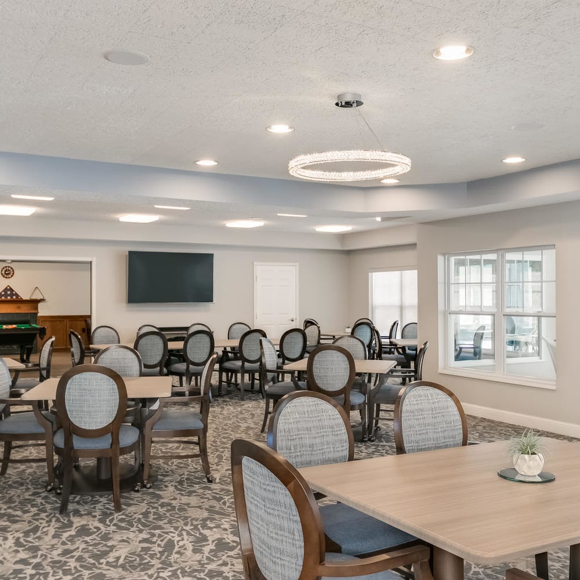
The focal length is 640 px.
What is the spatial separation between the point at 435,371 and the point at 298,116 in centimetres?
488

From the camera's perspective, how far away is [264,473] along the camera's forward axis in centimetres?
197

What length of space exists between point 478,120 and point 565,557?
9.34 feet

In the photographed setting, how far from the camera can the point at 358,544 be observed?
8.10ft

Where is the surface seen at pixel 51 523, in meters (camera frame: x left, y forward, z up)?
(1.47, 3.99, -1.45)

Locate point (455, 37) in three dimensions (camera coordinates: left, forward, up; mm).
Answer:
(-782, 3051, 1195)

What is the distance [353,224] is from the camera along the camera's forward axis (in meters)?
10.7

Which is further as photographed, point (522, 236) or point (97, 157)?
point (522, 236)

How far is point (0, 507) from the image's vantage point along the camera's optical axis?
4285mm

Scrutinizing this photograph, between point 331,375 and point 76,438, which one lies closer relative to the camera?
point 76,438

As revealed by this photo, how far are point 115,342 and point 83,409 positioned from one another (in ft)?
18.3

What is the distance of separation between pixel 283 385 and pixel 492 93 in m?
3.70

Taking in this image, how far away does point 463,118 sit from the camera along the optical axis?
4.48 meters

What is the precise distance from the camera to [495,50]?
3211 millimetres

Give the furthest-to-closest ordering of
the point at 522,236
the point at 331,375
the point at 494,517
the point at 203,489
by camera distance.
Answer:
the point at 522,236
the point at 331,375
the point at 203,489
the point at 494,517

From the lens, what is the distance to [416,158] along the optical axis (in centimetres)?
576

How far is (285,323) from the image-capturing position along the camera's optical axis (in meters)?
12.8

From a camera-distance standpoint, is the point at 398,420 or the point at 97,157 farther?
the point at 97,157

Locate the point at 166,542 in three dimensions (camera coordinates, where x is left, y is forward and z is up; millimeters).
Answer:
(710, 3688, -1447)

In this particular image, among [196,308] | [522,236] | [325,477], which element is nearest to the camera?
[325,477]

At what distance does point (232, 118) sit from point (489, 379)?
4.70 metres

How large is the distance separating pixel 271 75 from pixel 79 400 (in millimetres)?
2303

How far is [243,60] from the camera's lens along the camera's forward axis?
3.33 m
